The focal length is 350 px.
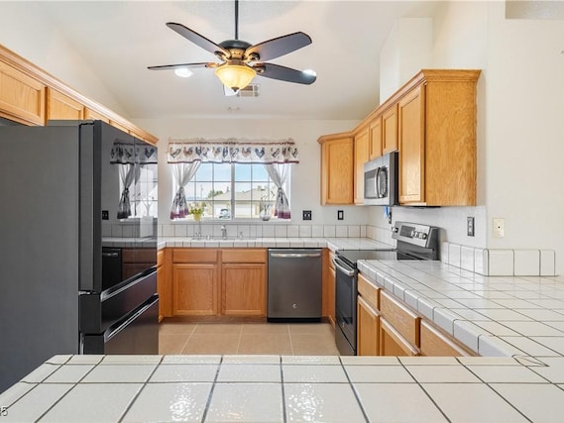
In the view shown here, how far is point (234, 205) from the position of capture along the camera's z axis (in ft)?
14.1

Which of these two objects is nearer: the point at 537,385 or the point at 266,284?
the point at 537,385

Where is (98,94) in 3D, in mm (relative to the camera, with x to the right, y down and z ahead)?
(-1841, -1172, 3393)

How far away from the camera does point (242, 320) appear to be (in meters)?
3.57

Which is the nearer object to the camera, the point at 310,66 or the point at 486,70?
the point at 486,70

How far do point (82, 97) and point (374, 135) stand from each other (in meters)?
2.31

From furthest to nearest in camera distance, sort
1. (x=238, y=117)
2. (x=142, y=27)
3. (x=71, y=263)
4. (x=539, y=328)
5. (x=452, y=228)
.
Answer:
(x=238, y=117) → (x=142, y=27) → (x=452, y=228) → (x=71, y=263) → (x=539, y=328)

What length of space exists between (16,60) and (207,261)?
228 cm

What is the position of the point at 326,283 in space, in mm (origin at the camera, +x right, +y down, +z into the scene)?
(456, 747, 3581)

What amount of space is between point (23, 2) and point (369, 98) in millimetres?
3116

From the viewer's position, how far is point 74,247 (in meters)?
1.55

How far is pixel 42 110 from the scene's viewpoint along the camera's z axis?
211 cm

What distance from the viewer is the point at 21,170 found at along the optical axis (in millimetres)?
1547

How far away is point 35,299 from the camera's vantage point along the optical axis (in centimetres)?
154

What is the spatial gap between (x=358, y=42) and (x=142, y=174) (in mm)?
2147

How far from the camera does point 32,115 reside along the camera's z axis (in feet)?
6.61

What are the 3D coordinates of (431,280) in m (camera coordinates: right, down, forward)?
(0.75, 0.35, 1.76)

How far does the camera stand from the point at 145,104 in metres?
3.84

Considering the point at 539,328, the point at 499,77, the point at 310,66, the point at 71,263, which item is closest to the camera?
the point at 539,328

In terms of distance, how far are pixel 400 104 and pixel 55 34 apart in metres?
2.74

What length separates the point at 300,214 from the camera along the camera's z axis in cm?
424

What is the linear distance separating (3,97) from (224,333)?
2482mm

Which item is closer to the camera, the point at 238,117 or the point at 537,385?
the point at 537,385
